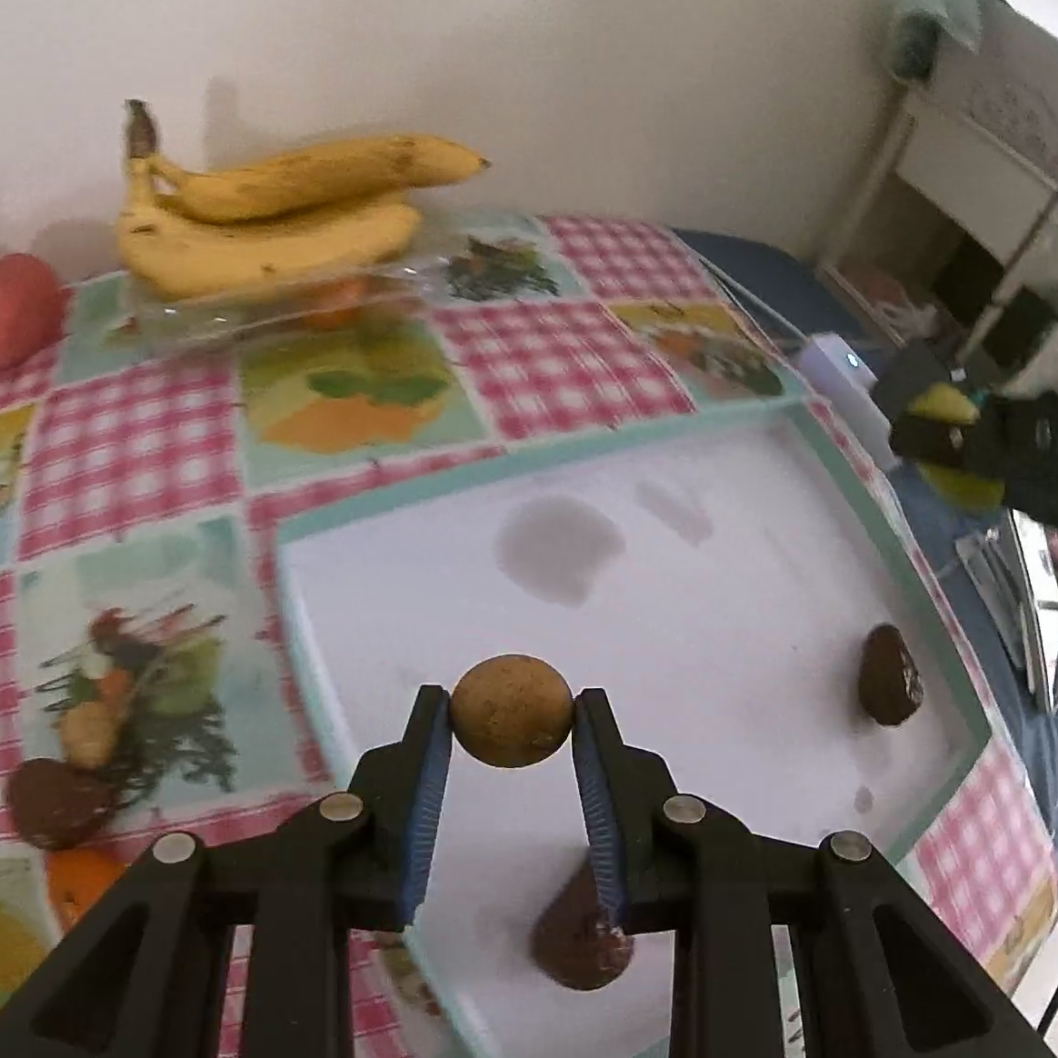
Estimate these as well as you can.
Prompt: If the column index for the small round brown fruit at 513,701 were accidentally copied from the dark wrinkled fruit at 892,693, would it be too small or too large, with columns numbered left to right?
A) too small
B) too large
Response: B)

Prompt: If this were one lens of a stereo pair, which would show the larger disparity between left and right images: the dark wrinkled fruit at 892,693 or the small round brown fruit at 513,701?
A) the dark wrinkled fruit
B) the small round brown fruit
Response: B)

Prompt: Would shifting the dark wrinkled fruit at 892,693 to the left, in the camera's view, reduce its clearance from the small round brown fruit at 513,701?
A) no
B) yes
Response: B)

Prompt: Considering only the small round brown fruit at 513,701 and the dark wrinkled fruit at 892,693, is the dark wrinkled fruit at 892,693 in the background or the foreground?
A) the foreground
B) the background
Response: B)

